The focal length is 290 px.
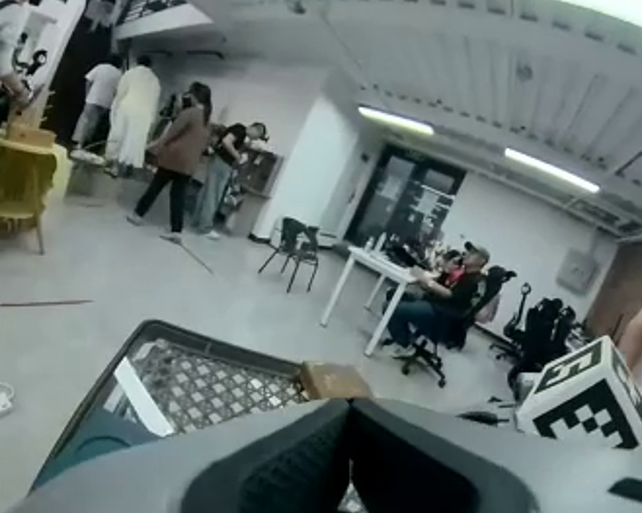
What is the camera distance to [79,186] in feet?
9.504

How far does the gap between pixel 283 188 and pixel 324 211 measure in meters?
1.071

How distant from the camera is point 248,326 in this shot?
2.150 metres

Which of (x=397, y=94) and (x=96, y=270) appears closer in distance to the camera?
(x=96, y=270)

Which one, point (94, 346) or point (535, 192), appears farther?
point (535, 192)

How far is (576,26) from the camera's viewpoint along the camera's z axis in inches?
50.51

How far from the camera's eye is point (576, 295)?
399.4cm

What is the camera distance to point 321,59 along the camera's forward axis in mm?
3831

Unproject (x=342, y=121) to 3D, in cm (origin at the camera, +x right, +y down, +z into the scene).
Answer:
(33.0, -221.3, 457.5)

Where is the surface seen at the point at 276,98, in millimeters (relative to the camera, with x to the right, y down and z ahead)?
(-724, -2453, 4263)

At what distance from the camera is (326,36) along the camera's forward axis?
3104 mm

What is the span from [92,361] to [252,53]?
16.930ft

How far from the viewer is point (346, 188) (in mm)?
5157

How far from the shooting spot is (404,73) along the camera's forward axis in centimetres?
332.8

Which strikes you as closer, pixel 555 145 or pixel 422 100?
pixel 555 145

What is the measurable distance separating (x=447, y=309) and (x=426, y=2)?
265.2 centimetres

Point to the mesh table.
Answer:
[198,385]

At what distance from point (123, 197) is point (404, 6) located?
3878 millimetres
